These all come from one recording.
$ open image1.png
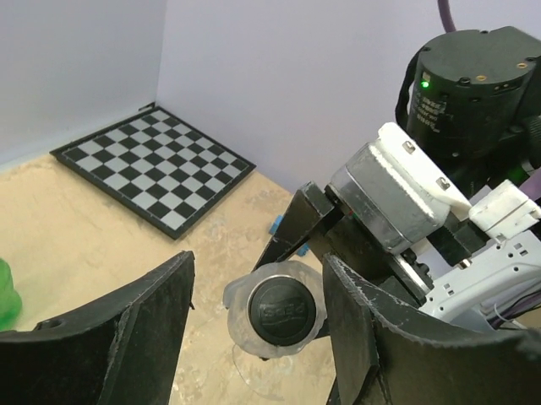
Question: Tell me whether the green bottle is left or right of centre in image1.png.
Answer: left

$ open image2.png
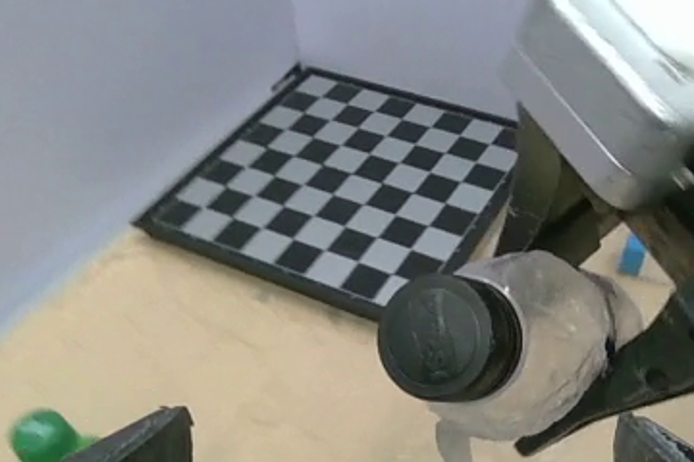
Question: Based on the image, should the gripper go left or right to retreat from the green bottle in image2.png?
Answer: right

